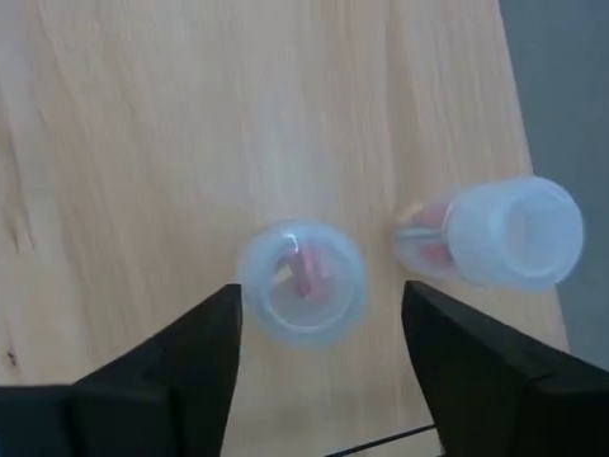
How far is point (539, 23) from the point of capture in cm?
112.6

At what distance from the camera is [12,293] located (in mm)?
268

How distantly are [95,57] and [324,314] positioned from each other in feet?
0.820

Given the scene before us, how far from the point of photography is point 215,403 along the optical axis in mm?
83

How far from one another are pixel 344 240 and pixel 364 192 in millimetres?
41

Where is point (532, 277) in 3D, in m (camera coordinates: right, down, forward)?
(0.103, 0.022, 0.193)

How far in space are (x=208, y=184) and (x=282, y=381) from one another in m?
0.155

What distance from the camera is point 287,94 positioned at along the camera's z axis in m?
0.317

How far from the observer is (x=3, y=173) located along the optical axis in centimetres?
27.0

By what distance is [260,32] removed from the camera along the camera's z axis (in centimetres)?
31.5

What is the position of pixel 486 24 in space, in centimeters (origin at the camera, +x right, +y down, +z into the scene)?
(15.3, -17.2, 35.9)

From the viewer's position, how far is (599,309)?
1.144 m

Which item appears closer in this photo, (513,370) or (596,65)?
(513,370)

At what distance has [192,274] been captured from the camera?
295 mm

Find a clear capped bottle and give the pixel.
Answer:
(301, 282)

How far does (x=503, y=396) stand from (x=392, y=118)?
0.294 m

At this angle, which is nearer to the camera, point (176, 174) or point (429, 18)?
point (176, 174)
